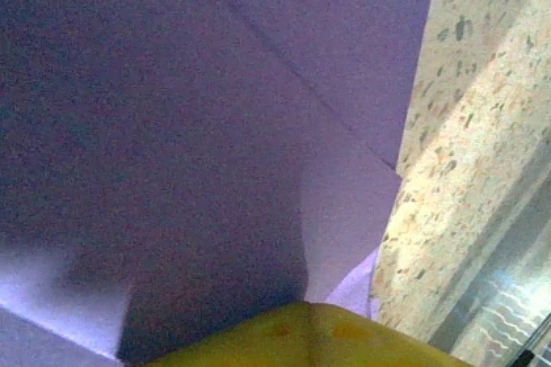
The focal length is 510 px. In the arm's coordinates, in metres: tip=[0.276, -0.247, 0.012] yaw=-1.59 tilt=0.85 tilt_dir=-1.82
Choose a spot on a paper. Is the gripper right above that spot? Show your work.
Paper: at (146, 81)
Spot straight below the gripper: (293, 319)
Offset right in the picture ≈ -0.018 m
Offset up in the picture ≈ 0.059 m
Picture right, in the arm's axes = (cos(yaw), sin(yaw)) = (cos(-1.59), sin(-1.59)) = (-0.019, -1.000)
Picture up, in the arm's axes = (-sin(yaw), cos(yaw)) = (1.000, -0.019)
Move = offset right × picture right + offset up × picture up = -0.018 × (-0.019, -1.000) + 0.059 × (1.000, -0.019) = (0.059, 0.017) m
New position = tip + move = (0.276, -0.247) + (0.059, 0.017) = (0.335, -0.230) m
Distance to move = √(0.059² + 0.017²) = 0.061 m
Lined up (within 0.02 m)? 0.061 ≥ 0.02, so no
